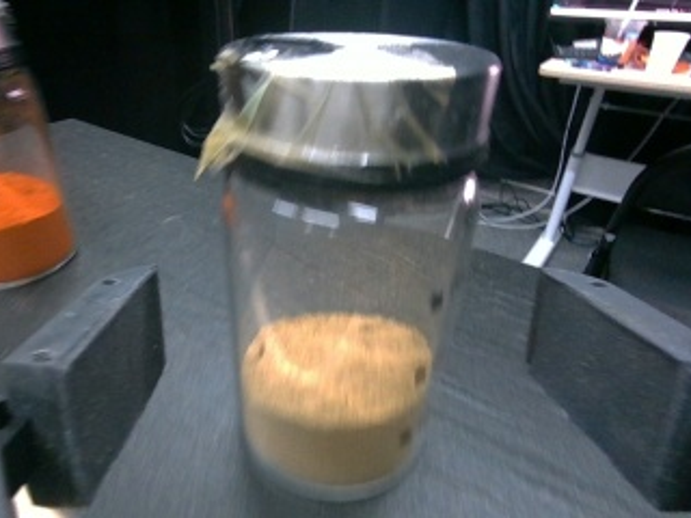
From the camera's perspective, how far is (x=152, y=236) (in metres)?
0.44

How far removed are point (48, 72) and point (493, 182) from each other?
1930mm

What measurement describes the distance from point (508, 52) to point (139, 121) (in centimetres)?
152.8

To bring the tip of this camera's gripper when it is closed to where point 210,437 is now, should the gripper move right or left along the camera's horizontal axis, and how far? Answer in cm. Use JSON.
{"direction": "left", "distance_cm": 7.5}

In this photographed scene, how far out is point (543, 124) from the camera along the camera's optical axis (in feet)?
6.91

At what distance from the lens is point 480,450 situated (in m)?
0.27

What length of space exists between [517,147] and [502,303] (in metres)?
2.00

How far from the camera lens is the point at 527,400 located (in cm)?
30.3

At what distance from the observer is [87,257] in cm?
40.1

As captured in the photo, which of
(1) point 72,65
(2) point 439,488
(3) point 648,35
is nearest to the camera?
(2) point 439,488

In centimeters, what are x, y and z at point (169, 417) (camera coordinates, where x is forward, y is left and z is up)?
(26.6, 10.3, -9.3)

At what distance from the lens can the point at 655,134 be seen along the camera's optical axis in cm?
184.4

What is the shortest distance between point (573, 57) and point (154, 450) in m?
1.82

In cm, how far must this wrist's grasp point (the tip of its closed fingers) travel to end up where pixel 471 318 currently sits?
27.8

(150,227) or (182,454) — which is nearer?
(182,454)

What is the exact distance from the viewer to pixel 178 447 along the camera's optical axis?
250mm

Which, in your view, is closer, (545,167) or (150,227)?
(150,227)

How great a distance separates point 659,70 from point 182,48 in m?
1.59

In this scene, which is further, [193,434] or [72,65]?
[72,65]

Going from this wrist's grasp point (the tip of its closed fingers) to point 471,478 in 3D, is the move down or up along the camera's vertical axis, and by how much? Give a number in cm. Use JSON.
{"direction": "down", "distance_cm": 10.8}

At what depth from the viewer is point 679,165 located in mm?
852

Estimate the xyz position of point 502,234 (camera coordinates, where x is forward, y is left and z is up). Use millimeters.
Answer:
(1984, -634, 101)

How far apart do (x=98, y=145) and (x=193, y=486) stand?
0.59 m

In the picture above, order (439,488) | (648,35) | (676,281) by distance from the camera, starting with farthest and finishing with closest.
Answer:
(648,35) > (676,281) > (439,488)

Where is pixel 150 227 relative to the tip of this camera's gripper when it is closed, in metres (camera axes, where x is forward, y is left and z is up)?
(0.345, 0.196, 0.038)

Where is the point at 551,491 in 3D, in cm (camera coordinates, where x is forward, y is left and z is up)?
(25.0, -10.5, -11.9)

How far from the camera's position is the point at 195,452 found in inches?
9.80
